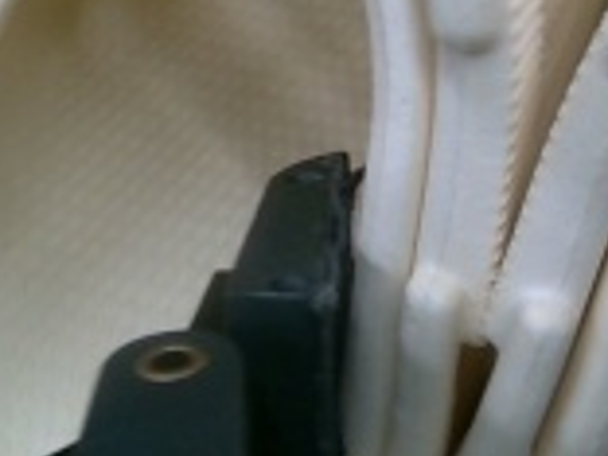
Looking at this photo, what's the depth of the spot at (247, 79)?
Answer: 17.9 cm
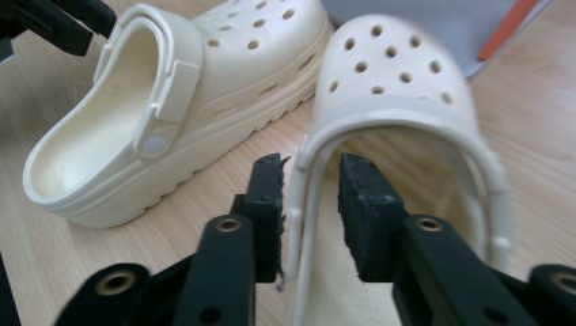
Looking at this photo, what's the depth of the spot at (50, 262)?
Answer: 23.2 cm
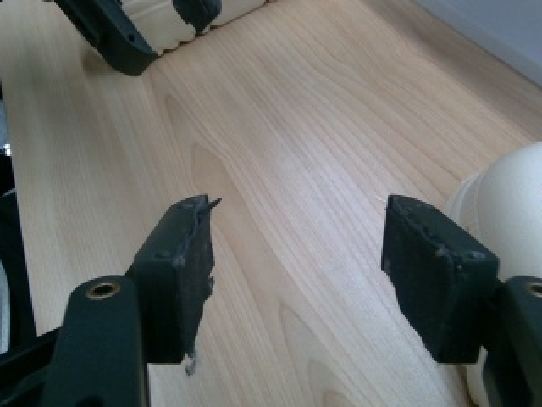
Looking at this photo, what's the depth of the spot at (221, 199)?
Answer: 23.3 cm
